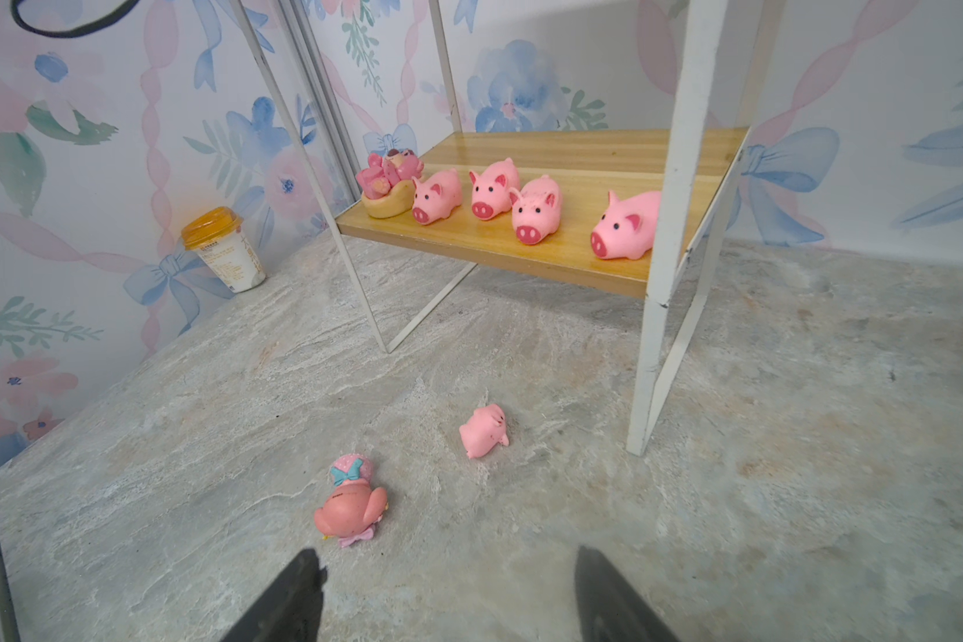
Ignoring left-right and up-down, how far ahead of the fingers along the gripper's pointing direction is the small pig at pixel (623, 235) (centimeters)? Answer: 15.5 centimeters
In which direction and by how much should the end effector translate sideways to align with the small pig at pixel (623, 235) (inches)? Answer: right: 3.6 inches
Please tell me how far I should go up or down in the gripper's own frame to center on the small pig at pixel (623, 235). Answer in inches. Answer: up: 1.7 inches
